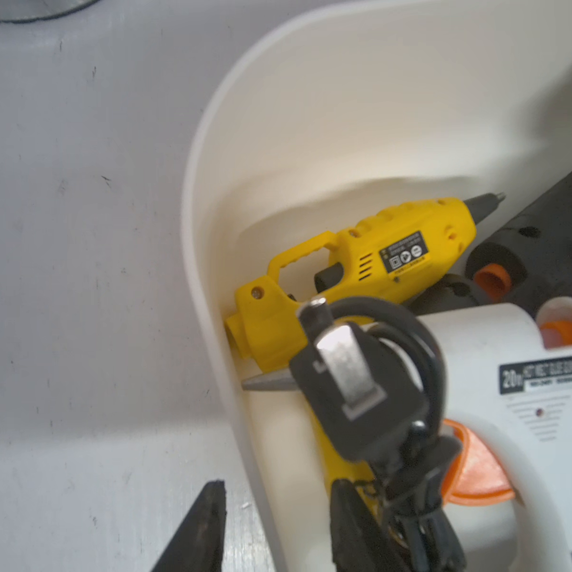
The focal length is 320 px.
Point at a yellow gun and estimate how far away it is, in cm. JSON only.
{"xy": [396, 248], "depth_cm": 12.3}
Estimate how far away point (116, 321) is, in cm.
14.1
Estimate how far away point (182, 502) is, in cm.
13.9
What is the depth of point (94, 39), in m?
0.149
